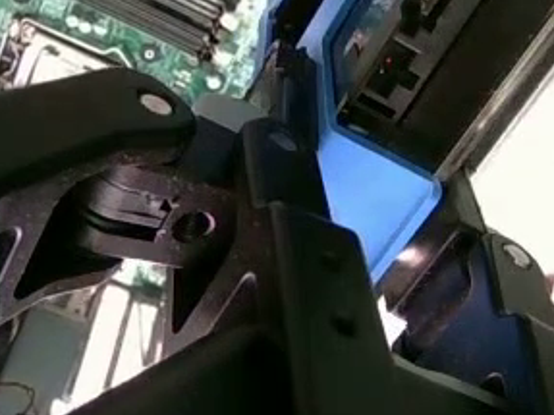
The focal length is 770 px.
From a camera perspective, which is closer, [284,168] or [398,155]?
[284,168]

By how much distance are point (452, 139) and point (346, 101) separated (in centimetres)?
2.1

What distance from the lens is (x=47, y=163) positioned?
3.48 inches

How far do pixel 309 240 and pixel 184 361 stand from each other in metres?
0.022

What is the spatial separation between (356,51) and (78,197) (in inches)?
2.51

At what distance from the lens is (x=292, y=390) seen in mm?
73

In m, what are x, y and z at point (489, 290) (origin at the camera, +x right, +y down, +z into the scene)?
(0.032, 0.012, 0.113)

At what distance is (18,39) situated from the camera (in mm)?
422

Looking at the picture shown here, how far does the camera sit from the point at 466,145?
13.7 centimetres

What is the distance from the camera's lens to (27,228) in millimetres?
92

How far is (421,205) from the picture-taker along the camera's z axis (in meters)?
0.136

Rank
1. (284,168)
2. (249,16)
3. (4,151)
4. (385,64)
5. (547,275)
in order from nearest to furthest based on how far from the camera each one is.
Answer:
1. (4,151)
2. (284,168)
3. (385,64)
4. (249,16)
5. (547,275)

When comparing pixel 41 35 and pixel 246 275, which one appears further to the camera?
pixel 41 35

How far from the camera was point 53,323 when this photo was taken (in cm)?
46.6

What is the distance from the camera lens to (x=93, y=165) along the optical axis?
95mm

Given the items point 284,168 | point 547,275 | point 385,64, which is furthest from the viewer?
point 547,275

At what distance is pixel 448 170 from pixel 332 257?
0.055m

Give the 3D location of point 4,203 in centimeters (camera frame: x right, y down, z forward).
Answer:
(-2.9, 0.0, 8.3)

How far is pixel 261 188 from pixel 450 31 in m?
0.050

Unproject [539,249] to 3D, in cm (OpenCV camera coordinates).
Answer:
(18.0, 2.9, 51.4)

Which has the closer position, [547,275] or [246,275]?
[246,275]

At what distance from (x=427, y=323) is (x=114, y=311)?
40.3 centimetres

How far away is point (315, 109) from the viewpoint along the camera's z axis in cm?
13.9
